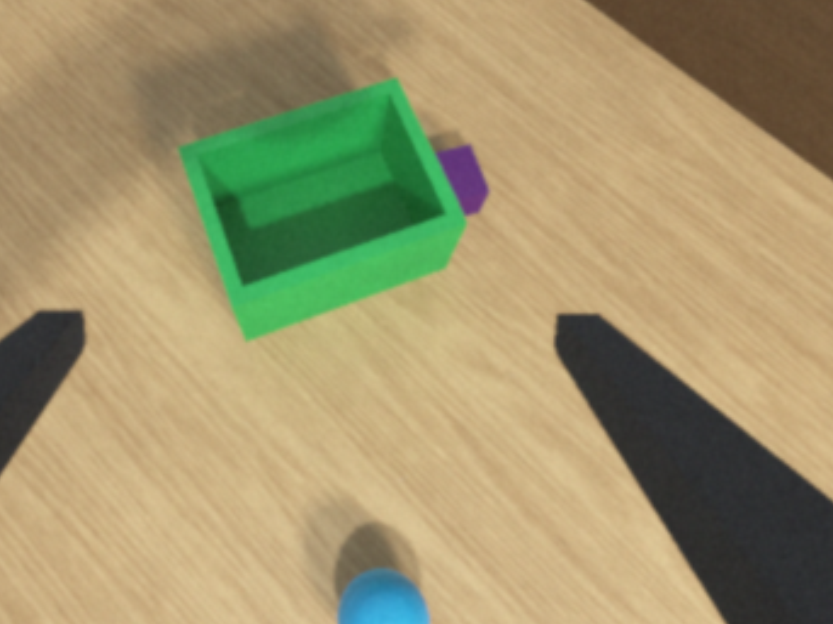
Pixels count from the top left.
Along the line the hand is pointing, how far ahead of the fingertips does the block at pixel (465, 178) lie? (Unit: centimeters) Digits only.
29.6

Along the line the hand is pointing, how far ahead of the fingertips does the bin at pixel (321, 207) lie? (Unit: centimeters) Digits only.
31.4

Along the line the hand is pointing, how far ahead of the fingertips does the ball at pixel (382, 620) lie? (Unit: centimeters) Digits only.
15.0

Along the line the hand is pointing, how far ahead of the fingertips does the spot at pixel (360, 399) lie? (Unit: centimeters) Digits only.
24.7

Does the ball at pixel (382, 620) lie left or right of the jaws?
right

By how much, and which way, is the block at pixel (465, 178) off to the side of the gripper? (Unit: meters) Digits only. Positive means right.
+0.079

